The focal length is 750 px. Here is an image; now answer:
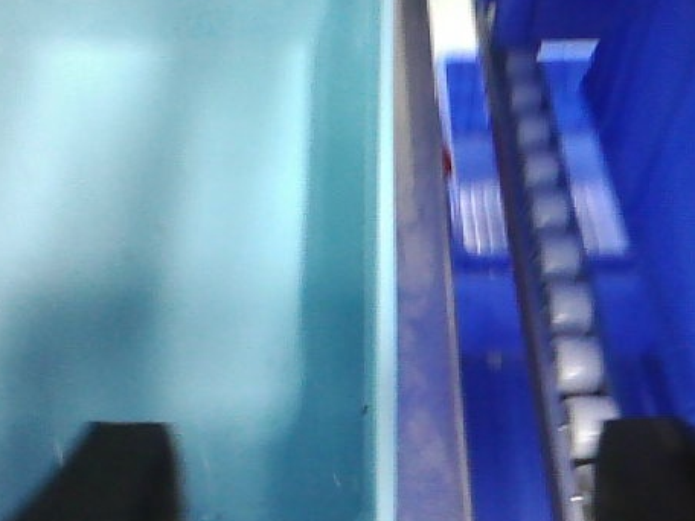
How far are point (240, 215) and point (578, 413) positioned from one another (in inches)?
7.41

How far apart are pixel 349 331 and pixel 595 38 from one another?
1.055 feet

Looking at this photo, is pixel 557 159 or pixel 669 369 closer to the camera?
pixel 669 369

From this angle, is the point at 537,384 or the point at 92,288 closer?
the point at 92,288

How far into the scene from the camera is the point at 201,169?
1.089 ft

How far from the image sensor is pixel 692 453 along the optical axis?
9.6 cm

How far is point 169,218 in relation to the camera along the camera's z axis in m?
0.323

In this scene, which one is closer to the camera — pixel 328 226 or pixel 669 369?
pixel 328 226

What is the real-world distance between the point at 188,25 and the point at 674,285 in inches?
10.81

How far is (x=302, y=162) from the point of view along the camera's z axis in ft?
1.099

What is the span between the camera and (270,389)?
288mm

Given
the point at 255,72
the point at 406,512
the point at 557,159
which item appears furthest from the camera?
the point at 557,159

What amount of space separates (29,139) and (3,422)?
0.126 meters

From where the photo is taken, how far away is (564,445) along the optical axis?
377mm

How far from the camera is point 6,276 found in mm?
309

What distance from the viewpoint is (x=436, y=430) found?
30.4 cm

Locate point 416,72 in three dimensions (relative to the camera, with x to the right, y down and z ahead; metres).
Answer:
(0.037, -0.101, 0.403)

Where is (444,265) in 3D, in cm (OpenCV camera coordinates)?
(4.5, 0.2, 34.9)

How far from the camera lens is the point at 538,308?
1.343 ft

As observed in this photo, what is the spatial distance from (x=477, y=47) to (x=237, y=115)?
0.275m

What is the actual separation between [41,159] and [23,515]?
10.76 inches

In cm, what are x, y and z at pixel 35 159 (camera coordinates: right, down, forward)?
(-13.4, -4.4, 33.3)

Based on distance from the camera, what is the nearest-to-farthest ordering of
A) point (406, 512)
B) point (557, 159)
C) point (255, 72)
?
point (406, 512)
point (255, 72)
point (557, 159)
